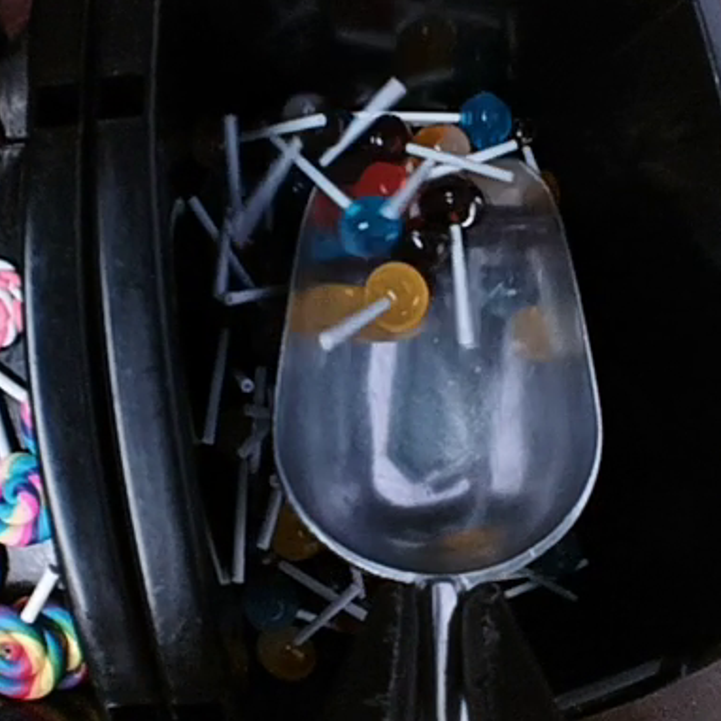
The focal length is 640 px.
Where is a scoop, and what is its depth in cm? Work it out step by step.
Position in the image: (440, 459)
Opposite edges: (284, 486), (599, 417)
Size in pixels = sqrt((599 - 284)**2 + (486 - 417)**2) = 322 px
Actual size ~ 6.1 cm
Depth = focal length * actual size / size in pixels = 640 * 6.1 / 322 = 12.1 cm
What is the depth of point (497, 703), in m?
0.060
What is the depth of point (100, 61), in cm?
8.2
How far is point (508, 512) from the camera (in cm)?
11.3
